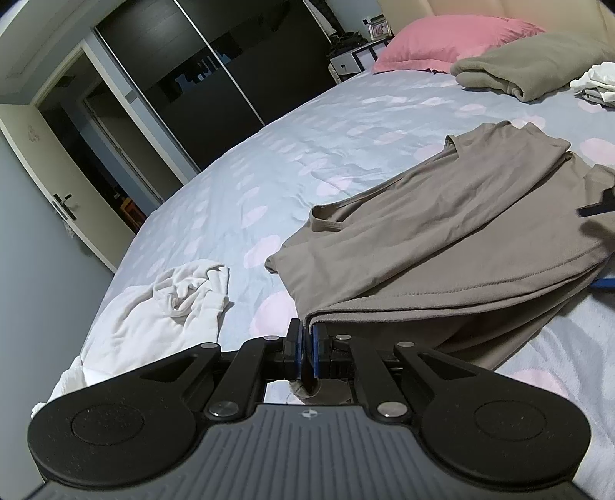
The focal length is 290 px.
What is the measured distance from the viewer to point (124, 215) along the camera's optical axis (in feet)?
10.84

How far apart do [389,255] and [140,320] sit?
38.5 cm

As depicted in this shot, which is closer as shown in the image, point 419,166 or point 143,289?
point 419,166

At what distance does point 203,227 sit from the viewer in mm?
709

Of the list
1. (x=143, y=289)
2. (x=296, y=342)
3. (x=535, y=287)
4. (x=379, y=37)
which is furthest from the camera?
(x=379, y=37)

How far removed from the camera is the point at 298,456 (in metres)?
0.05

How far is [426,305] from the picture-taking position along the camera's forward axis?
0.500 feet

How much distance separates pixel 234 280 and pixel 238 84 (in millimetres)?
2218

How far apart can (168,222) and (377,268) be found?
986 millimetres

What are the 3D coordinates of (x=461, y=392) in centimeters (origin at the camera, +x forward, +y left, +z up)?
(6.1, -3.9, -3.4)

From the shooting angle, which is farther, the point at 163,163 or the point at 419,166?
the point at 163,163

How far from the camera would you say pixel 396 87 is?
2.690ft

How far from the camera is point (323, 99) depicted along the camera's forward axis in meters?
1.26

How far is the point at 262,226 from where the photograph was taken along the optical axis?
51.8 centimetres

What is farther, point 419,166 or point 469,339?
point 419,166

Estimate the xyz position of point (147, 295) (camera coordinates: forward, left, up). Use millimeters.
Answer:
(455, 290, -67)

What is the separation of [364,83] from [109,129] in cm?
322.6

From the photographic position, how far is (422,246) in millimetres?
269

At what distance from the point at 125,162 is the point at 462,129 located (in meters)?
3.73

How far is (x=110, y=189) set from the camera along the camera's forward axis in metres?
3.14

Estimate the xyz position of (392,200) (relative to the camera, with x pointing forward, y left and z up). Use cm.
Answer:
(37.0, -11.2, 7.7)

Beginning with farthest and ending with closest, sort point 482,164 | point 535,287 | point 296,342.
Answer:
point 482,164 > point 535,287 > point 296,342

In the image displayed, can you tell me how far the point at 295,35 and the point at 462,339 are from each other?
2596mm
